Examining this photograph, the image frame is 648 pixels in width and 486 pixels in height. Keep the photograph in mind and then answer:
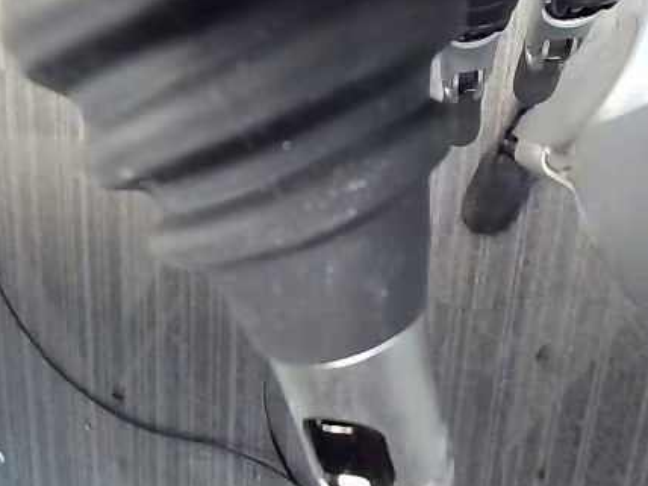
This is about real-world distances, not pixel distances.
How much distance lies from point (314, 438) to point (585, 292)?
22.77 inches

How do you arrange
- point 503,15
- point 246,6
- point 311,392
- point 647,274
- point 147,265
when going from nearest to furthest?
1. point 246,6
2. point 311,392
3. point 503,15
4. point 647,274
5. point 147,265

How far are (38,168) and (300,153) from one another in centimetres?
90.0

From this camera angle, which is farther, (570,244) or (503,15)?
(570,244)

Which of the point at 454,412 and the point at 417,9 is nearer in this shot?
the point at 417,9

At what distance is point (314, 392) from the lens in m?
0.067

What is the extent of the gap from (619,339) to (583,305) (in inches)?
2.28

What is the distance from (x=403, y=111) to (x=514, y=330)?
59.3cm

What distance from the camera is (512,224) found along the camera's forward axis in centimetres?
56.7

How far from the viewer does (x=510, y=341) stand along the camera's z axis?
23.12 inches

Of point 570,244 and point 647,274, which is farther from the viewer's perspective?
point 570,244

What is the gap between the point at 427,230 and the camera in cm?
6.7

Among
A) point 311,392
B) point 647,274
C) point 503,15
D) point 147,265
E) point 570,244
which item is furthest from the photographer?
point 147,265

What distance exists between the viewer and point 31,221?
82.1 centimetres

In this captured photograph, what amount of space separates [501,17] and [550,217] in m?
0.483

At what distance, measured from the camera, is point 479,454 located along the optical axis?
2.037 feet

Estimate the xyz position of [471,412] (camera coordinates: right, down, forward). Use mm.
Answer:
(201, 230, 616)

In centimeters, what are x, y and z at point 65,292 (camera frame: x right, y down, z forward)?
(-46.2, 9.0, 81.8)

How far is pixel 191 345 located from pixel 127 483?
0.329m

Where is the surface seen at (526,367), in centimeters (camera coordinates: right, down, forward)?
(26.1, 16.0, 58.6)

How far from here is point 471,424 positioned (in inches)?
24.35

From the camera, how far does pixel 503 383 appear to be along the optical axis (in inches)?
23.52

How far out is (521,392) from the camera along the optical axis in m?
0.592
